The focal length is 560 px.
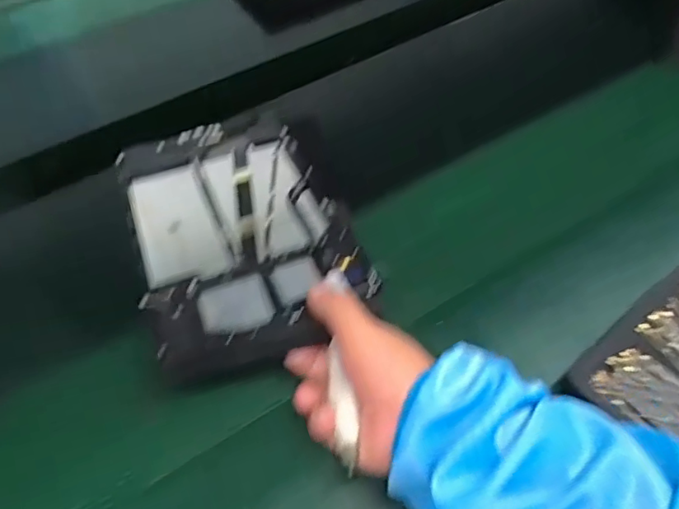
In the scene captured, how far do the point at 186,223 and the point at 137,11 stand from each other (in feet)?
1.515

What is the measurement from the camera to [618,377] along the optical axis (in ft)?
1.230

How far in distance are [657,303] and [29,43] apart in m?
0.762

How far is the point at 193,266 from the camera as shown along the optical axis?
0.395 meters

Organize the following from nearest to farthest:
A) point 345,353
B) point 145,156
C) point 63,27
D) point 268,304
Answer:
point 345,353, point 268,304, point 145,156, point 63,27

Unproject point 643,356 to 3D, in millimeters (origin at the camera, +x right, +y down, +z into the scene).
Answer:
(208, 70, 383)

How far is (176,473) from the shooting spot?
1.132ft

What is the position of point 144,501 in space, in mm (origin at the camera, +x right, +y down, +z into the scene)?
(-118, 150, 339)

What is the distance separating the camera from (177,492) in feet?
1.120

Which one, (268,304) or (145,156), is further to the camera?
(145,156)

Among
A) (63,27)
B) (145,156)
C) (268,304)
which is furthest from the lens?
(63,27)

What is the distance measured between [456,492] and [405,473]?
0.037m

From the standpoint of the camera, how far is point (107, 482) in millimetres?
351

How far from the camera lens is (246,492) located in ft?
1.126

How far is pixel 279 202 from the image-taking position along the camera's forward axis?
44.1cm

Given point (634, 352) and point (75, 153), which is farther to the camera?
point (75, 153)

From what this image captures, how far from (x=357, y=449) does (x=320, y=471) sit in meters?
0.043

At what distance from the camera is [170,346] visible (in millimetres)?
348

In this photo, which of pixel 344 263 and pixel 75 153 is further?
pixel 75 153

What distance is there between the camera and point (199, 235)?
0.417m

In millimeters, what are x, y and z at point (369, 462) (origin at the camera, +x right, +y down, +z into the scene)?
(17, 117, 315)

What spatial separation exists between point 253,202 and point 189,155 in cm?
8.2

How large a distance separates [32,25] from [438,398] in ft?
2.372
